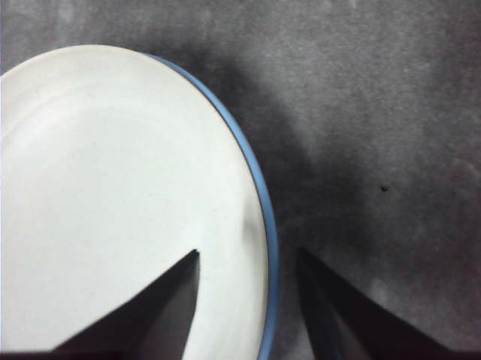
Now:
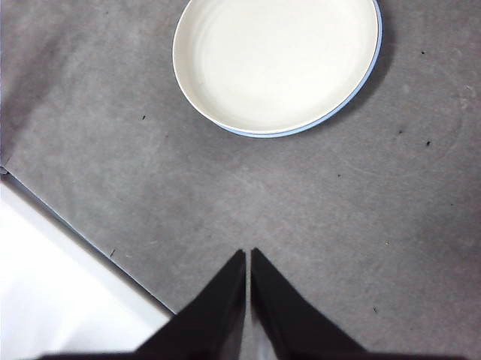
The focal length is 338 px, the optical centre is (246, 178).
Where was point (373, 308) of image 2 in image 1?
out of view
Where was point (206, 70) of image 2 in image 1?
[7, 312]
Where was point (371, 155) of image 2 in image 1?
out of view
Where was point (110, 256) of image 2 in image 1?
out of view
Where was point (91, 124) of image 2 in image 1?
out of view
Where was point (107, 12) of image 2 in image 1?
out of view
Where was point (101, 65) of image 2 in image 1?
out of view
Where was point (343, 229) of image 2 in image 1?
out of view
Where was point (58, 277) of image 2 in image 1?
out of view
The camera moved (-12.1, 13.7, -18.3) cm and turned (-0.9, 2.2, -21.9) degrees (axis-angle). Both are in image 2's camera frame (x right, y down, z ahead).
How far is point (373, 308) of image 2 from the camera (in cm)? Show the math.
Match in image 1: out of view, so can't triangulate
Depth by eye ~ 27.6 cm
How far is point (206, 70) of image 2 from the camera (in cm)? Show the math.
Match in image 1: (7, 312)
Lens distortion: small
Corrected for the turn = (7, 312) rotated by (0.9, -2.2, 21.9) degrees = (-45, 206)
Disparity in x = -45 - 206 = -251 px
Pixels from centre = -45 - 246 = -291 px
Depth = (focal length * move right - pixels from centre * move ahead) / disparity = (338 * (-12.1) - (-291) * (-18.3)) / (-251) = (-4089.8 - 5325.3) / (-251) = -9415.1 / (-251) = 37.5 cm
